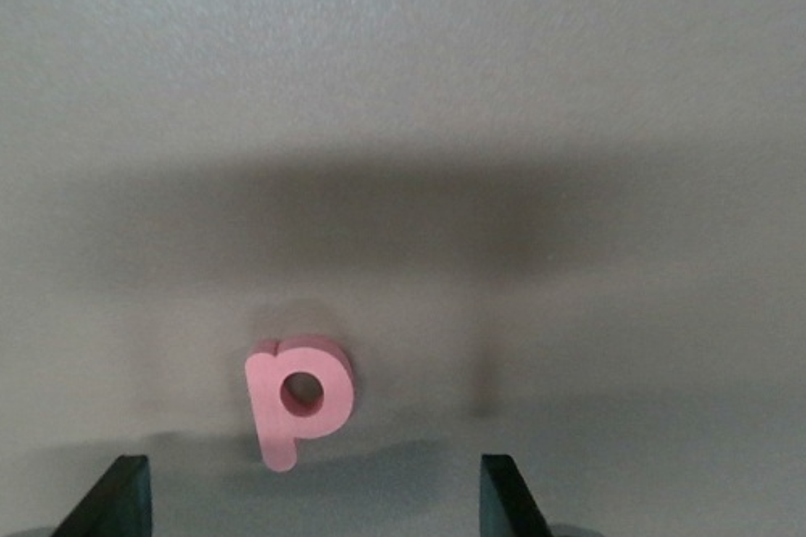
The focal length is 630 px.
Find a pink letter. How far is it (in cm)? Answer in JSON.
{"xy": [287, 420], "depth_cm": 15.2}
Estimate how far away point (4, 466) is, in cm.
15.9
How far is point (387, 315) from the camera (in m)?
0.149
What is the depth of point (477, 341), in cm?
15.1
